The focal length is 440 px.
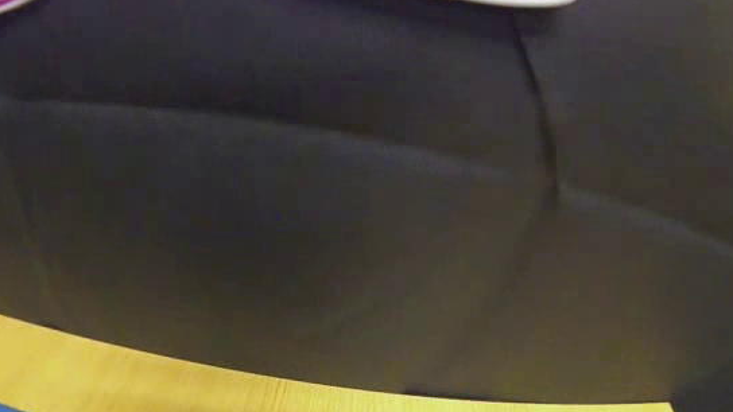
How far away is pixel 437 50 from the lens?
0.627 ft

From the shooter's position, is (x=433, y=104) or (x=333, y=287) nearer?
(x=433, y=104)

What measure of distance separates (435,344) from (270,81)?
22.6cm

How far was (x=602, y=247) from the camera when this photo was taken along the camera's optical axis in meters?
0.247

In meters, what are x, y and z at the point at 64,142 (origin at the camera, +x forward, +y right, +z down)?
(0.209, -0.176, -0.052)

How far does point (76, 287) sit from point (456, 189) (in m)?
0.287

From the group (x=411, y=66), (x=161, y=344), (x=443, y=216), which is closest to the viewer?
(x=411, y=66)

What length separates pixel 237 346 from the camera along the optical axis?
300mm

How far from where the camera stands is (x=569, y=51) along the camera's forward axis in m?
0.188

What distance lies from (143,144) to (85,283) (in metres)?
0.149

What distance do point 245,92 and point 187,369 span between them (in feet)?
0.829

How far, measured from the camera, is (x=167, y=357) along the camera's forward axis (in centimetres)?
30.9

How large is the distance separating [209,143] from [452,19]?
14.3 centimetres

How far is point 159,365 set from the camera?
298mm

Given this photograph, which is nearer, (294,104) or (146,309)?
(294,104)

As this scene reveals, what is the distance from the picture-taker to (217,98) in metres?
0.202

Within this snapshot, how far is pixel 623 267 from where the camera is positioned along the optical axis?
0.255 m

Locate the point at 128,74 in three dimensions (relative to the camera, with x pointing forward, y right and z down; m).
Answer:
(0.192, -0.118, -0.084)

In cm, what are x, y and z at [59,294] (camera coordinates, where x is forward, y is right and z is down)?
(27.6, -24.6, 7.5)

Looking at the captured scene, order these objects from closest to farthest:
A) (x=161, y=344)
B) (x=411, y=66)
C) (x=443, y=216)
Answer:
(x=411, y=66), (x=443, y=216), (x=161, y=344)

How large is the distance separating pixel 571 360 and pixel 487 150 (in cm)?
21.8

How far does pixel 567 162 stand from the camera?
0.219 metres

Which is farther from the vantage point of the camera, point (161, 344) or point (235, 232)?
point (161, 344)
